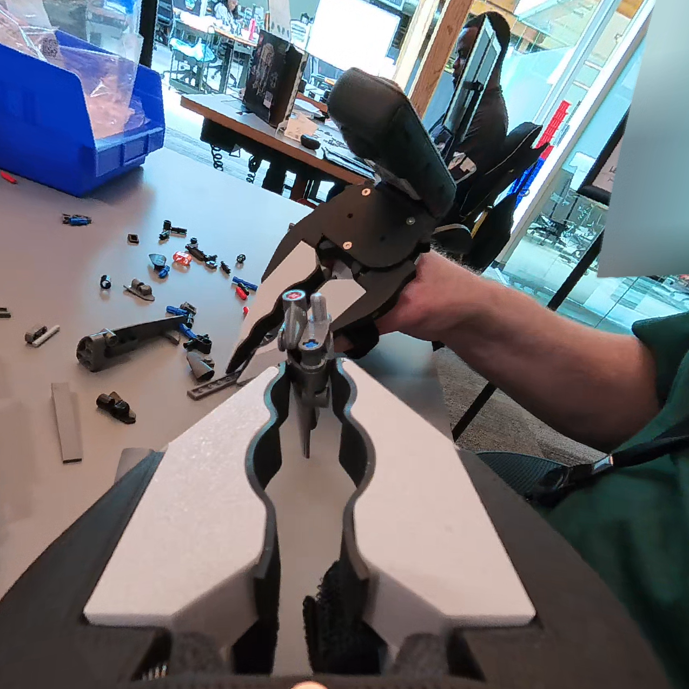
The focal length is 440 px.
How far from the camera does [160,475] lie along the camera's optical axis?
82mm

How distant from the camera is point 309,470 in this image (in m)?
0.25

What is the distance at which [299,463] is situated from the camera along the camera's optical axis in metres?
0.25

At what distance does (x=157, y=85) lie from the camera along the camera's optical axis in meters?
0.57

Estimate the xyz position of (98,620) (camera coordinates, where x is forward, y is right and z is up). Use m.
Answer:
(0.054, -0.035, -0.040)

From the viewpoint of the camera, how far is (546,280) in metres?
4.40

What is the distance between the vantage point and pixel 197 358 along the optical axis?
0.28m

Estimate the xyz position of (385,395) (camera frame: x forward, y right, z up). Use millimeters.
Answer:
(113, 10, -15)

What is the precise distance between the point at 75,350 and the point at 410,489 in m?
0.25

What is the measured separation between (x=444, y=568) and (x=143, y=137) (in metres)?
0.58

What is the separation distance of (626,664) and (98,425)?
23.1 cm

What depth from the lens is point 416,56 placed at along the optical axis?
5.44 metres

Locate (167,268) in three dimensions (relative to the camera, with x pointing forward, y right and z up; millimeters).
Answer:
(374, -152, 59)

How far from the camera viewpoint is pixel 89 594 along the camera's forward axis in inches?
2.27

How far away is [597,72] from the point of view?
460.5 cm
